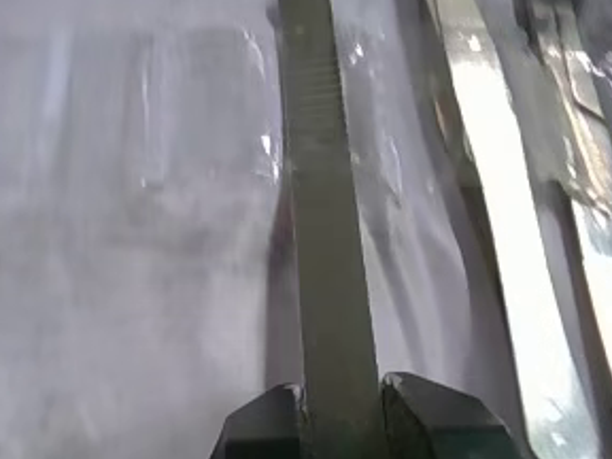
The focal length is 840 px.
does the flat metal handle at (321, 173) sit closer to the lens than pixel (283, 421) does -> no
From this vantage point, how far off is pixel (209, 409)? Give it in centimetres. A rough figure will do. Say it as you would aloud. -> eleven centimetres
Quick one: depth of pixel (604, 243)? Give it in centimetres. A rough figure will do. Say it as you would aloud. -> thirteen centimetres
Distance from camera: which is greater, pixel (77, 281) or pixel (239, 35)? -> pixel (239, 35)
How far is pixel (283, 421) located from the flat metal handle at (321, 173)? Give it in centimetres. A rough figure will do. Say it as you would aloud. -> five centimetres
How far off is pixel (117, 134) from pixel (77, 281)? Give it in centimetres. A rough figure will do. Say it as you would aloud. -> three centimetres
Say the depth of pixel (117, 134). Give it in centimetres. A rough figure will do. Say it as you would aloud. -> thirteen centimetres
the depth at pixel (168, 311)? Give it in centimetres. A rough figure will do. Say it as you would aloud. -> twelve centimetres
